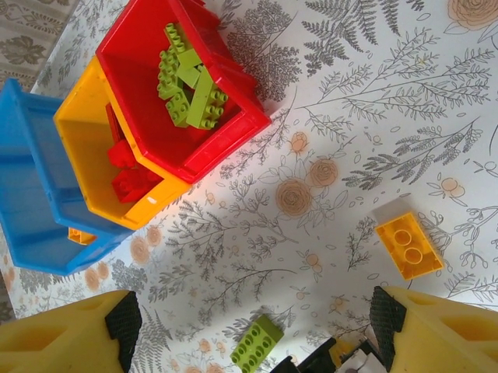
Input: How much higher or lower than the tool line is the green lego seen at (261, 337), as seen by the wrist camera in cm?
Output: 21.2 down
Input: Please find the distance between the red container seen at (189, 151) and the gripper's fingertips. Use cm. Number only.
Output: 27.8
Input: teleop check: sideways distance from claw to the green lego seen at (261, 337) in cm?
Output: 1.1 right
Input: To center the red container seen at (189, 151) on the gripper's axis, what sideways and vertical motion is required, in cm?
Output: 7.0 left, then 4.1 down
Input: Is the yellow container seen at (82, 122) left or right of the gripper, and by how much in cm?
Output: 23.1 left
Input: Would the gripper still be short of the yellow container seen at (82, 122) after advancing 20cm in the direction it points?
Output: yes
